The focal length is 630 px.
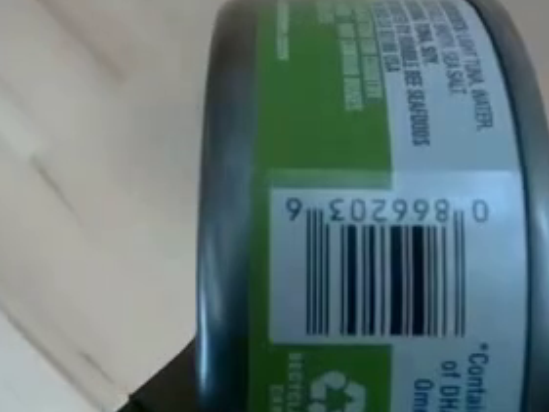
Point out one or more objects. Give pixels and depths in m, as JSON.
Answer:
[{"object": "flat round can", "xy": [376, 276], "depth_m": 0.060}]

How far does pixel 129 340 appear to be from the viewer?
178 millimetres

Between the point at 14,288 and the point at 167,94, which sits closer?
the point at 167,94

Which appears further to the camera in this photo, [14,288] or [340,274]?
[14,288]

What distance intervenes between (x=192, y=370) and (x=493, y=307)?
1.59 inches

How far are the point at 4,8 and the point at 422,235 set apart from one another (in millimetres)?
123

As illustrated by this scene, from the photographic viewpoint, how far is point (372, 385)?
0.060 meters

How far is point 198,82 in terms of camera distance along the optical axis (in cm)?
14.3

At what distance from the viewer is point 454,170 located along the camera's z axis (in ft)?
0.209

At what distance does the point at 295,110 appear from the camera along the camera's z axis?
0.067 m

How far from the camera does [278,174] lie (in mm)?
63

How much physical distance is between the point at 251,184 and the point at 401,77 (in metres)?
0.021

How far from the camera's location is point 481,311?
0.060m

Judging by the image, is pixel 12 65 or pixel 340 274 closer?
pixel 340 274

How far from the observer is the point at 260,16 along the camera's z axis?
0.249ft

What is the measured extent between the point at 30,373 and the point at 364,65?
0.165 m

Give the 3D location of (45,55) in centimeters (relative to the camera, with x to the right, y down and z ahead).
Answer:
(-5.3, -3.5, 14.8)

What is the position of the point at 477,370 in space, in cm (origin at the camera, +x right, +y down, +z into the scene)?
(1.9, 1.6, 6.0)
